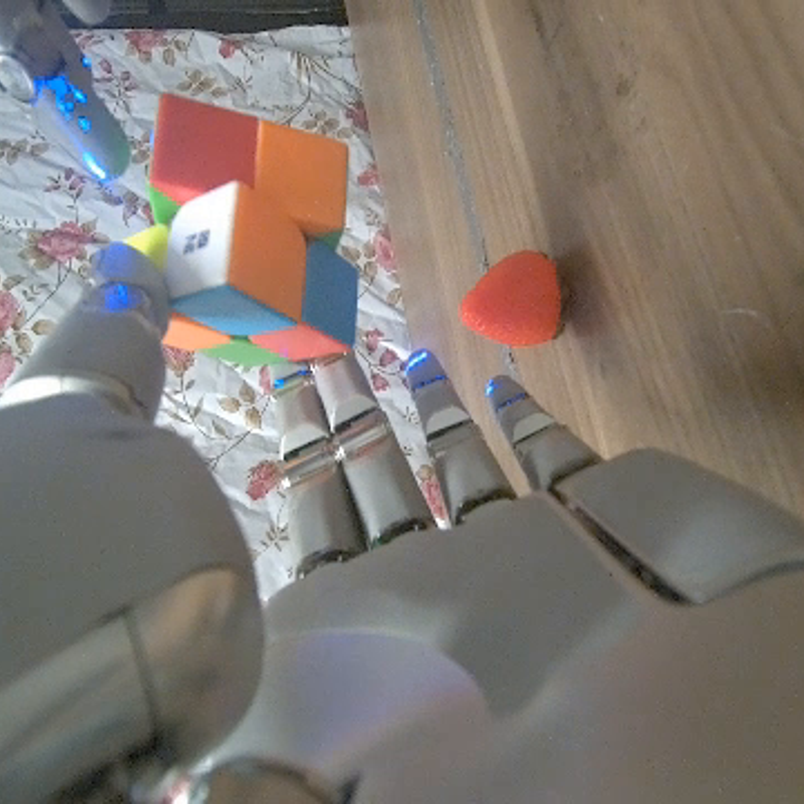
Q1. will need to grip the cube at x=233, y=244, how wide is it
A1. 3.2cm

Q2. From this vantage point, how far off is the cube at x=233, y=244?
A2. 11.2cm

